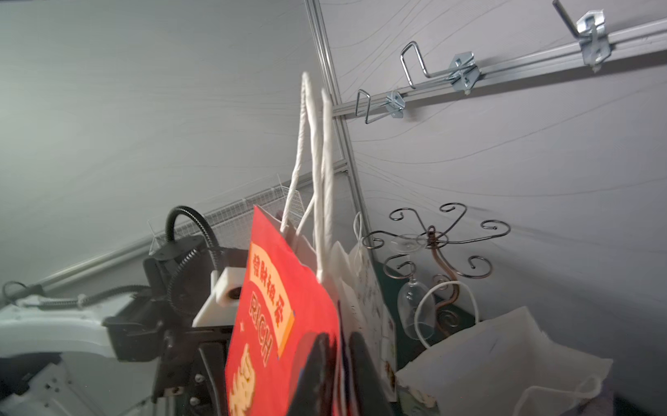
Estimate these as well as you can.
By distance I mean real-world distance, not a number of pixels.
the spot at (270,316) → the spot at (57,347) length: 0.39 m
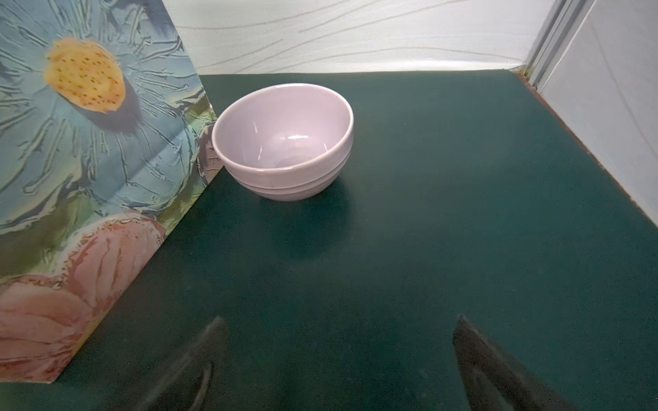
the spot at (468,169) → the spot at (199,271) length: 0.27 m
